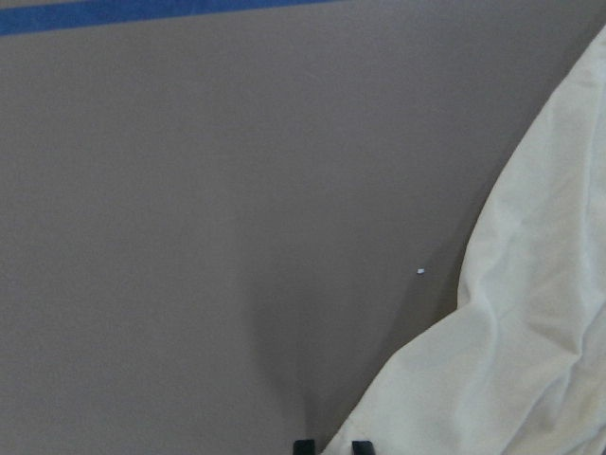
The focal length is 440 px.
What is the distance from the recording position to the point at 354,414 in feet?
0.527

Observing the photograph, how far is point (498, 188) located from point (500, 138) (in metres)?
0.023

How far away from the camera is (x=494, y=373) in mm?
171

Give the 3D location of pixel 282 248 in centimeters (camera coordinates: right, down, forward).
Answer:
(-0.8, 0.7, 16.7)

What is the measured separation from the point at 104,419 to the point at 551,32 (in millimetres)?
241

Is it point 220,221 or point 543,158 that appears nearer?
point 220,221

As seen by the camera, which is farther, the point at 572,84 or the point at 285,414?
the point at 572,84

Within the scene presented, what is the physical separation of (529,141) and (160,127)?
15.0cm

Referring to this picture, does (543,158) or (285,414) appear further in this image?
(543,158)

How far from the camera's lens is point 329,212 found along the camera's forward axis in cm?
17.1

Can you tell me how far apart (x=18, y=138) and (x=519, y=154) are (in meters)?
0.192

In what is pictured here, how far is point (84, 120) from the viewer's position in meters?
0.158

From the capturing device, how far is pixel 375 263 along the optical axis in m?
0.173

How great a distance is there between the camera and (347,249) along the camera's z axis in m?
0.171

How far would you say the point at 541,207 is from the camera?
182 mm

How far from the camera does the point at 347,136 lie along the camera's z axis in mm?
175

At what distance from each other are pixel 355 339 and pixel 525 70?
0.452ft

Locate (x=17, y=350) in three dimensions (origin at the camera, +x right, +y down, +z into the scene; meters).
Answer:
(-0.097, 0.041, 0.148)

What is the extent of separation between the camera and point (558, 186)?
0.183m

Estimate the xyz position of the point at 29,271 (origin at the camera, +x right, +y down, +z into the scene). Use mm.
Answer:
(-94, 14, 151)

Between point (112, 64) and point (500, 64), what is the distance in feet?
0.519
